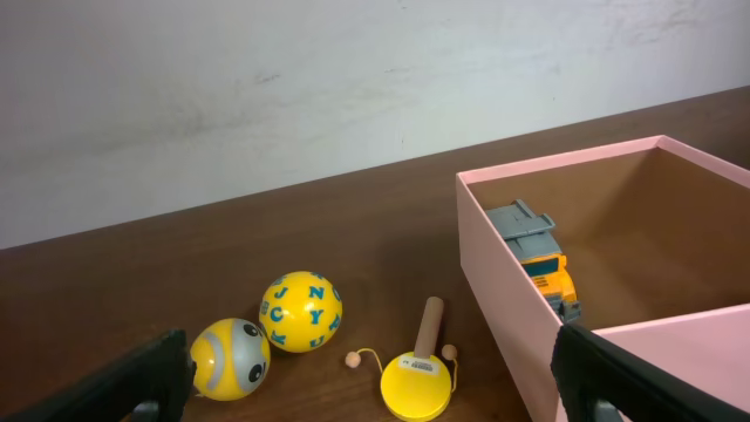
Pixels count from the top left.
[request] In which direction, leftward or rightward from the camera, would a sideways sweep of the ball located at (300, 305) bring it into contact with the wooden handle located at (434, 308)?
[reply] rightward
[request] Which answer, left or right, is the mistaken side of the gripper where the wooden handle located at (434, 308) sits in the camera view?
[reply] left
